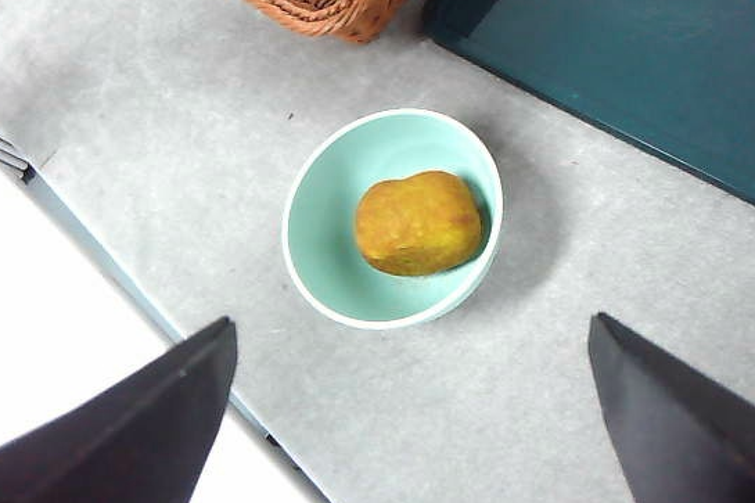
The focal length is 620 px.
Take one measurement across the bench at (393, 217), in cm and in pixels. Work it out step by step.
Actual size: about 25.0 cm
Endpoints: (271, 431), (477, 70)
Size in the image = sqrt((477 - 271)^2 + (431 - 70)^2) = 416 px
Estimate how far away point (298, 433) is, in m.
0.35
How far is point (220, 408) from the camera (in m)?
0.11
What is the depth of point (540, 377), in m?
0.32
